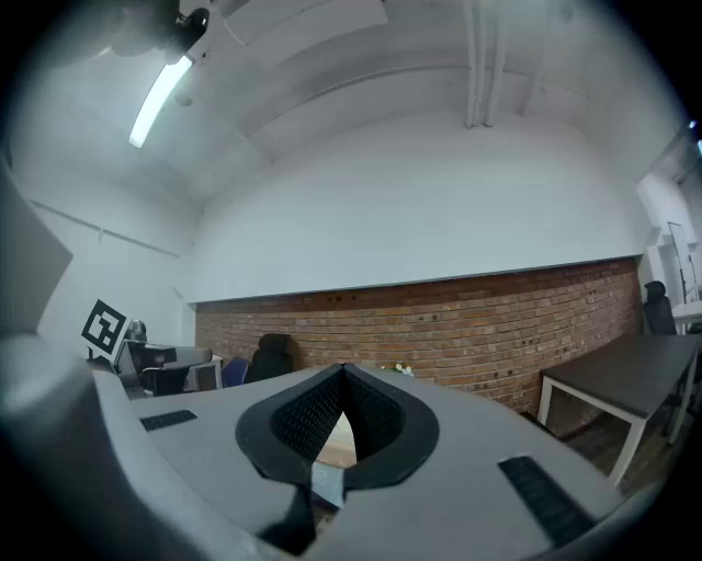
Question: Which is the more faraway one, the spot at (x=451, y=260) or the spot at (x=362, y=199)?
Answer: spot at (x=362, y=199)

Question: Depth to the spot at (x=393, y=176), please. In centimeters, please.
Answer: 111.0

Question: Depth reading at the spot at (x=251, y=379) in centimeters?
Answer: 112.8

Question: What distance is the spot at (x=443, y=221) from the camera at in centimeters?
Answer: 93.2

